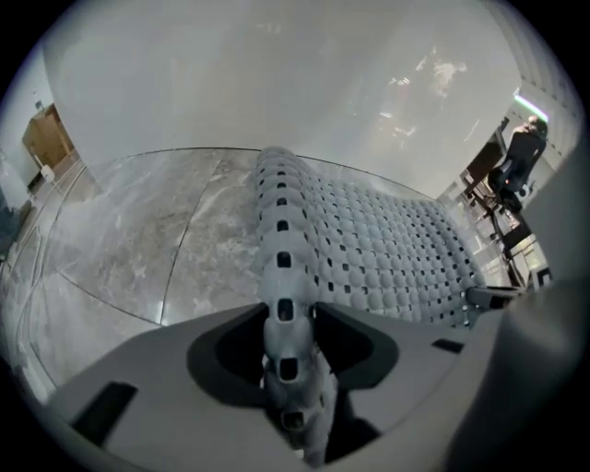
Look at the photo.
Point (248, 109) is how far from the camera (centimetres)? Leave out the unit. 22.9
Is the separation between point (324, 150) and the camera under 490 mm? Yes.
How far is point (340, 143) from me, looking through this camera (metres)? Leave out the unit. 0.273
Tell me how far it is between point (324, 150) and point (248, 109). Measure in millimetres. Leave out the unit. 195
